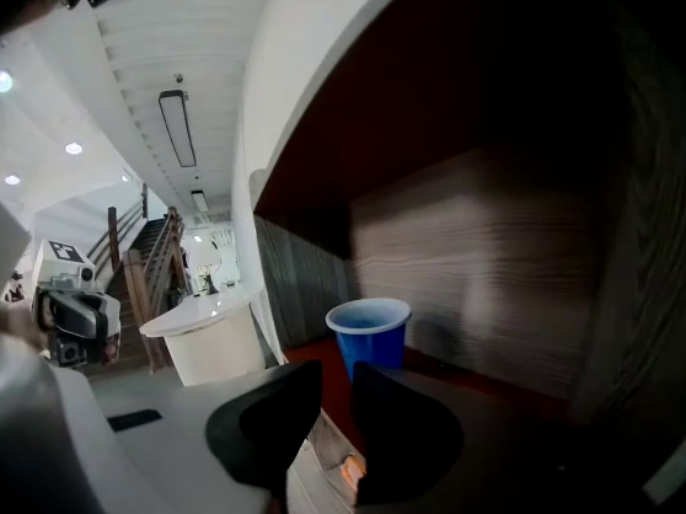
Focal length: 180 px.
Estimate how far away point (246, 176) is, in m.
1.13
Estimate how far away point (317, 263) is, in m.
0.29
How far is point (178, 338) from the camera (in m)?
0.53
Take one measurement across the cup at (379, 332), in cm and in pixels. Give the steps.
True size ≈ 5.9 cm
Edges: (338, 345), (406, 325)
Size in pixels = √((406 - 338)² + (345 - 325)²) = 71 px
